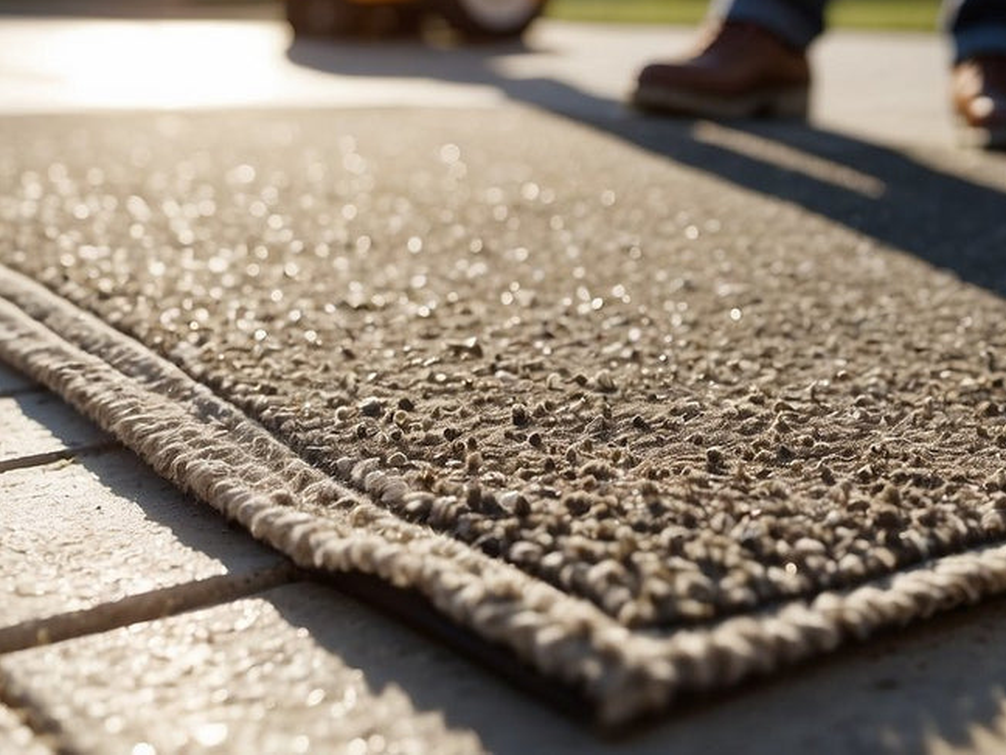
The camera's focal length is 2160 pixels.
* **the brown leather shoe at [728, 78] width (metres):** 0.12
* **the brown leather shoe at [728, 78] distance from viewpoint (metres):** 2.76
